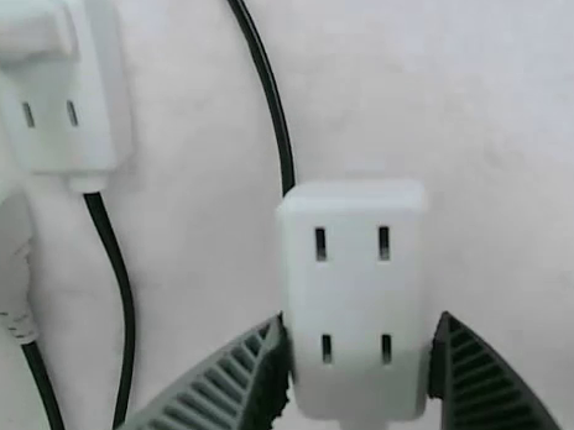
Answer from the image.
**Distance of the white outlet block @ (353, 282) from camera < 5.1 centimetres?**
No.

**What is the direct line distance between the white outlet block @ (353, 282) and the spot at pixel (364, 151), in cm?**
approx 5.7 centimetres

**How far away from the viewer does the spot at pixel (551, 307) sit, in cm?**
Roughly 18.3 centimetres from the viewpoint.

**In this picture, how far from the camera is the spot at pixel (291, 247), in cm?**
11.1 centimetres or so.

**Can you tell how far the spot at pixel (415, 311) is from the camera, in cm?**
Around 11.2 centimetres.

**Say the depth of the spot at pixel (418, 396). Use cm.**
I'd say 12.0 centimetres.

